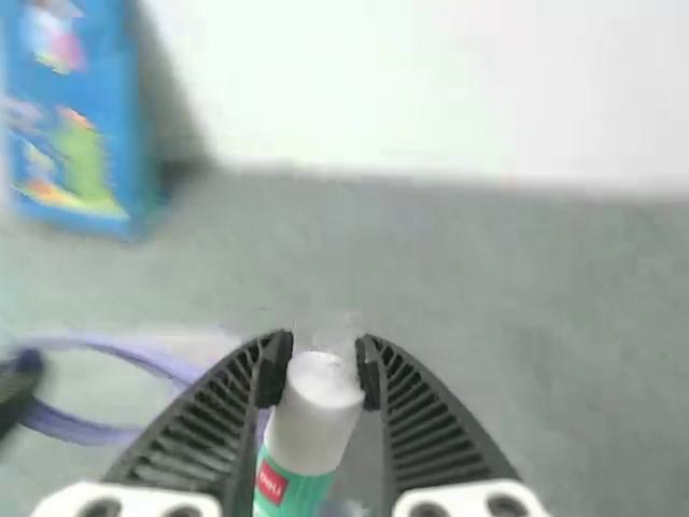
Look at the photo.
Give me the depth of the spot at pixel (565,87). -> 43.5 cm.
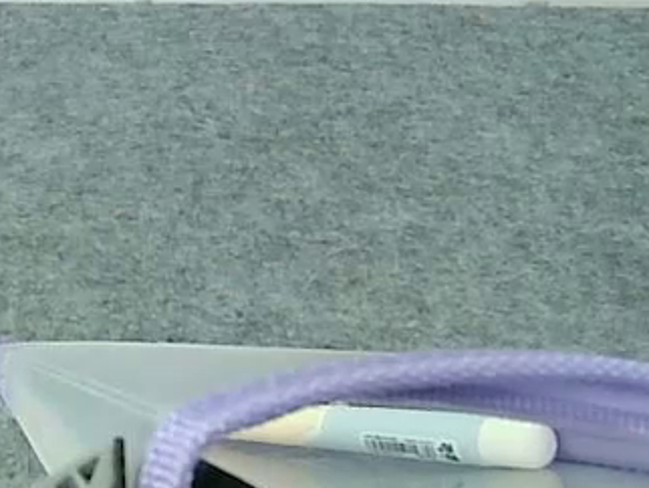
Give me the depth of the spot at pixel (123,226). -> 38.0 cm.
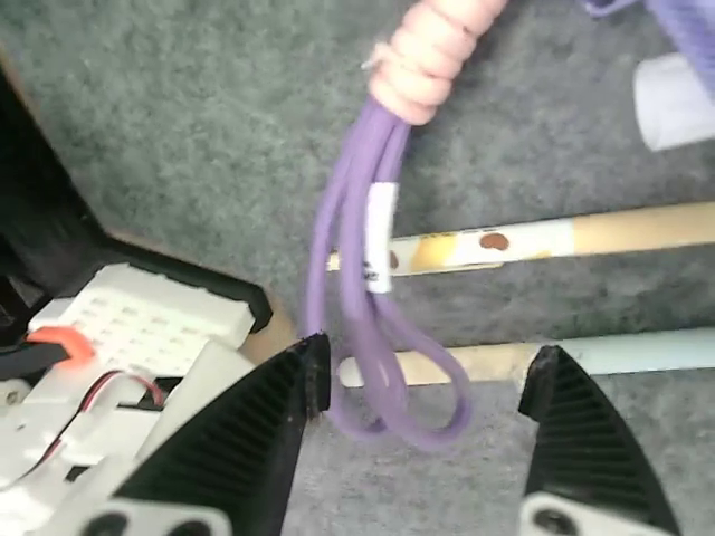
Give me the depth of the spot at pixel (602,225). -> 13.4 cm.
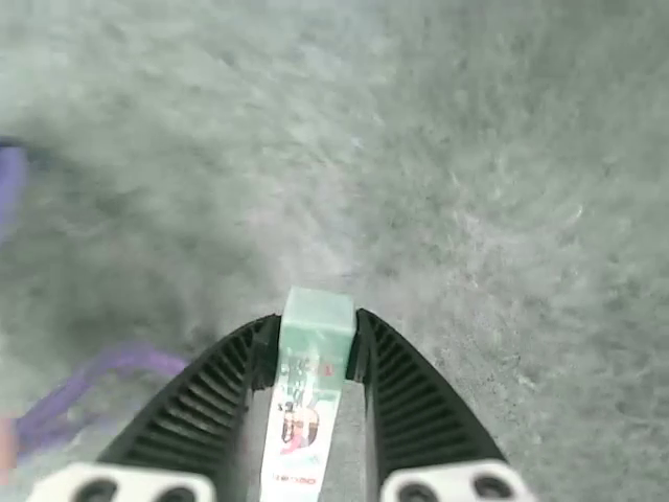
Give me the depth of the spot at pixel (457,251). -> 19.9 cm.
